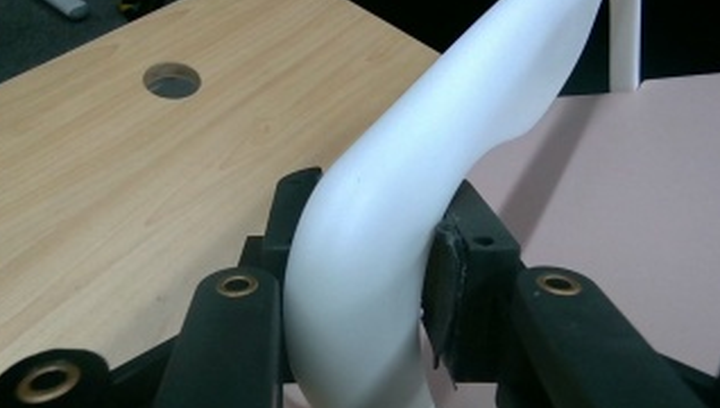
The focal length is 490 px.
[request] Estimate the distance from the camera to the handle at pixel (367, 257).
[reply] About 3.3 inches
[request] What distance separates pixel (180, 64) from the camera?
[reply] About 18.0 inches
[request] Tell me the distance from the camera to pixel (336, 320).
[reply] About 3.3 inches
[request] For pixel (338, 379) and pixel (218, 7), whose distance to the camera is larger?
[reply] Pixel (218, 7)
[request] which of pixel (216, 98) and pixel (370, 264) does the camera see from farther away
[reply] Pixel (216, 98)
